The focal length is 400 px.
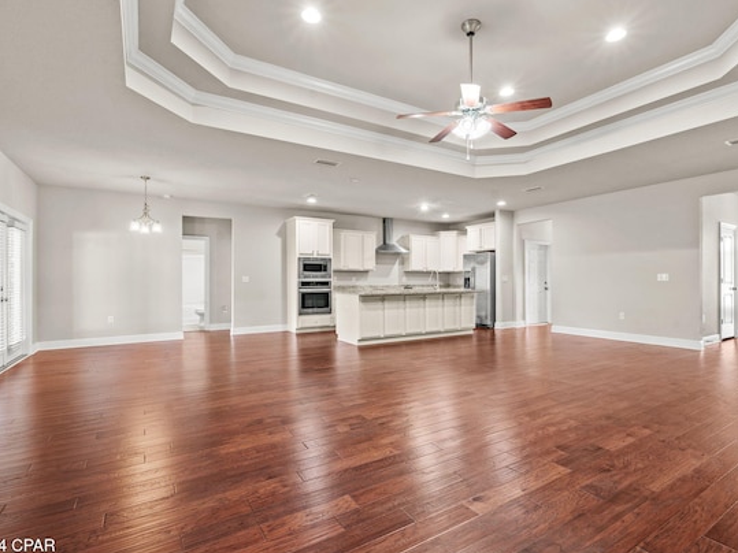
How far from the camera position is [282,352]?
20.3 ft

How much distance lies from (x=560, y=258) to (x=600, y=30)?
5.53m

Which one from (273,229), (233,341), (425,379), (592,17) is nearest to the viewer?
(592,17)

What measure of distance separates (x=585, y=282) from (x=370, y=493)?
6.93 meters

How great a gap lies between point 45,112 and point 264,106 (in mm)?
1942

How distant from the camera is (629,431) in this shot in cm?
276

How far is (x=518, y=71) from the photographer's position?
3737 mm

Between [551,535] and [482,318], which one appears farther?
[482,318]

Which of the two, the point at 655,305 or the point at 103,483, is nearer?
the point at 103,483

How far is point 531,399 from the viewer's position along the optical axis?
357 centimetres

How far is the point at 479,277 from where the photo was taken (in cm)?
920

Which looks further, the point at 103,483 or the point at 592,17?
the point at 592,17

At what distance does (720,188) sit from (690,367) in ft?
9.49

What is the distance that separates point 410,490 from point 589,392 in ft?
8.42

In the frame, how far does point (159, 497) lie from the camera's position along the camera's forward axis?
2102 millimetres

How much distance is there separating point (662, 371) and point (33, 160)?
8.23 meters

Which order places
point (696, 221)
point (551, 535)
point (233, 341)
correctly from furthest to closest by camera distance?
point (233, 341) → point (696, 221) → point (551, 535)

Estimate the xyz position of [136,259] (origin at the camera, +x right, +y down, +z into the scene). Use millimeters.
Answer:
(-4154, -305, 7451)

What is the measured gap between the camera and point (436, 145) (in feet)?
17.3

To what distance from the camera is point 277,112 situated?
4259 millimetres

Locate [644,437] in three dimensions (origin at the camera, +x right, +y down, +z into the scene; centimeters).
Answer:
(193, 113, 265)

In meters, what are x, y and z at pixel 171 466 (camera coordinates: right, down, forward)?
(-1.17, 1.14, 2.46)

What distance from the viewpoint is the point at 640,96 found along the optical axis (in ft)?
12.9
